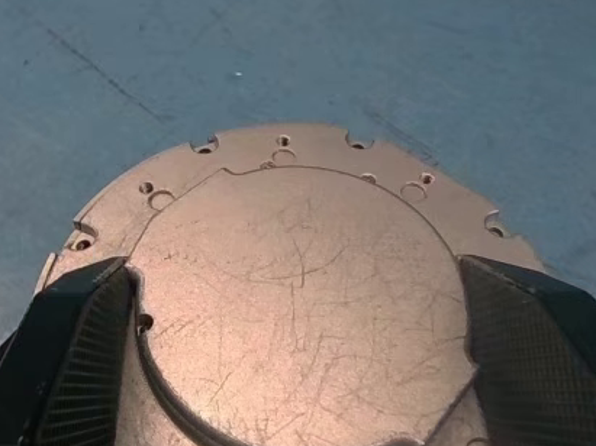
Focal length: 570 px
**What distance separates point (x=444, y=20) from the camera? Roughly is fine.**
Roughly 0.22m.

**What distance separates point (x=89, y=132) from point (x=457, y=312)? Roughly is fine.**
Roughly 0.12m.

**Please compute the straight-line distance between point (x=239, y=199) and point (x=444, y=20). Roughly is fine.**
Roughly 0.15m.

**In this picture, how far from the camera is point (x=315, y=149)? Roughly is fine.**
Roughly 0.12m.

**From the camera, how far is point (x=239, y=199)? Roughly is fine.**
Roughly 0.11m.

